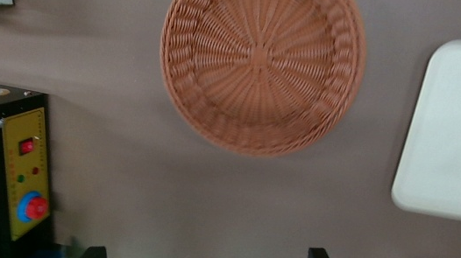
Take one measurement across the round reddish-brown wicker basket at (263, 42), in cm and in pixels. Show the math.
True size ≈ 28.9 cm
Edge pixels: (160, 50), (365, 50)
Apparent size = 365 - 160 = 205 px
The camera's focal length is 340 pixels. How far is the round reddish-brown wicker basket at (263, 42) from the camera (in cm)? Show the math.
Distance = focal length × true size / apparent size = 340 × 28.9 / 205 = 47.9 cm
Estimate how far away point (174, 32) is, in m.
0.504
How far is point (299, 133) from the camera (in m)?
0.521
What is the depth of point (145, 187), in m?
0.650
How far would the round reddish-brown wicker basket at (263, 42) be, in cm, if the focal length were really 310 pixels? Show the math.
Distance = focal length × true size / apparent size = 310 × 28.9 / 205 = 43.7 cm
